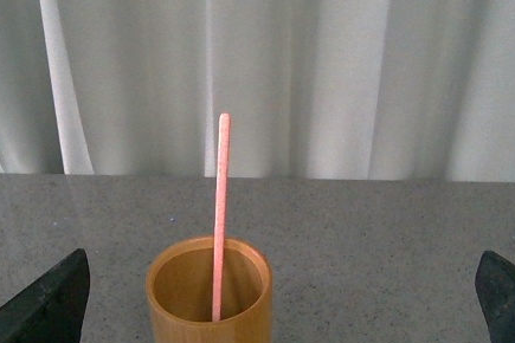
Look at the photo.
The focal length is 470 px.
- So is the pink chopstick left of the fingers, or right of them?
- Left.
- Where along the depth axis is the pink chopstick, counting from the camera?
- 33.3 centimeters.
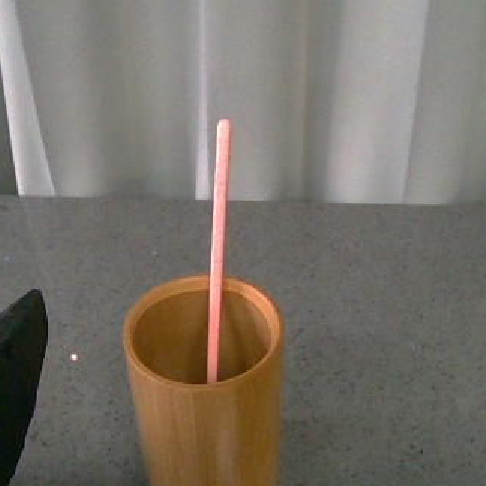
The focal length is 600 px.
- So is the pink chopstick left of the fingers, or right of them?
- Left.
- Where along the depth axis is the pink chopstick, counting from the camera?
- 32.9 centimeters.
